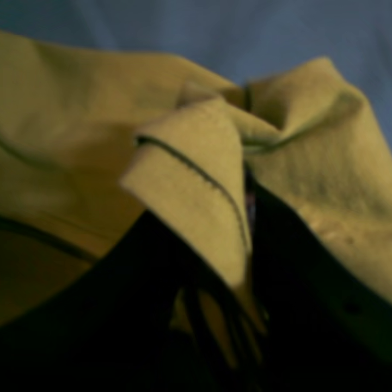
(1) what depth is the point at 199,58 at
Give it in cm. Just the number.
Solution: 17.1
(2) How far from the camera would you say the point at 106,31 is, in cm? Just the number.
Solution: 18.6
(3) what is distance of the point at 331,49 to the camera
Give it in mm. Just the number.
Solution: 151
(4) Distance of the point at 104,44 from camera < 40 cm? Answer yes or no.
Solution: Yes
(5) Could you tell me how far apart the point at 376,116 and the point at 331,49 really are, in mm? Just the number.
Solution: 43
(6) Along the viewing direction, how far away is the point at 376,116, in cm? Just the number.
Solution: 14.4
